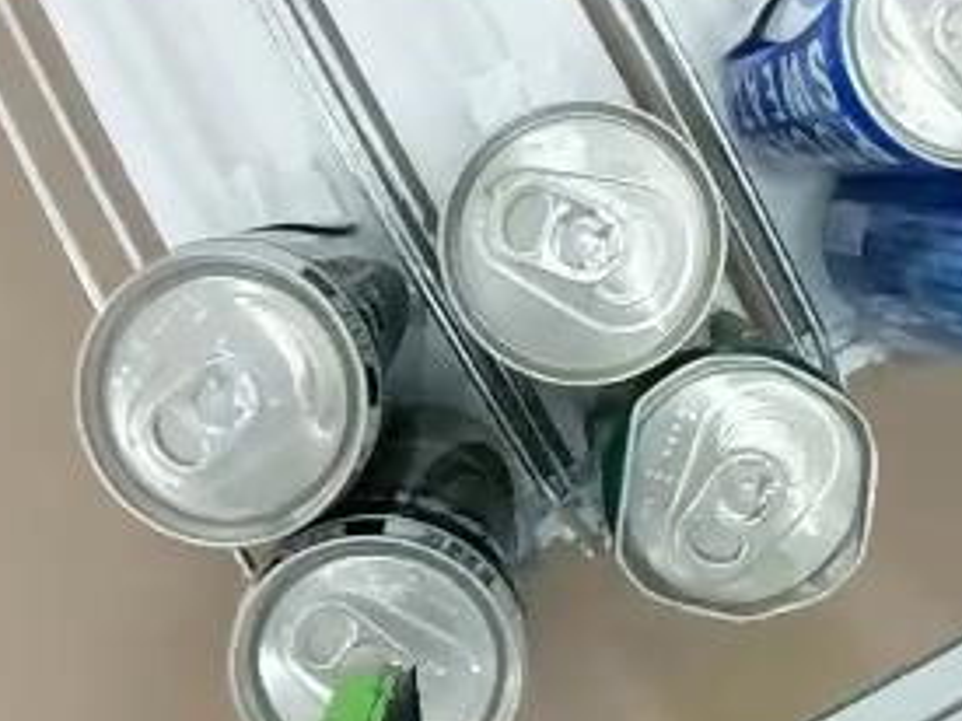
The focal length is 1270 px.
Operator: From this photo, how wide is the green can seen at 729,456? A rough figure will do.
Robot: 5 cm.
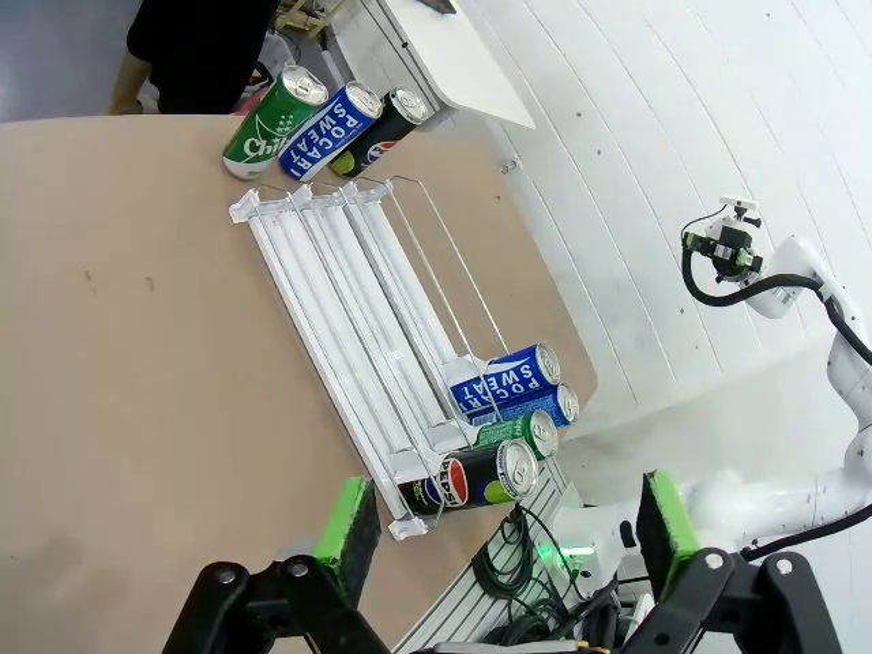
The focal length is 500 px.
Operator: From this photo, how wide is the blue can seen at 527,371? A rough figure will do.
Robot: 5 cm.
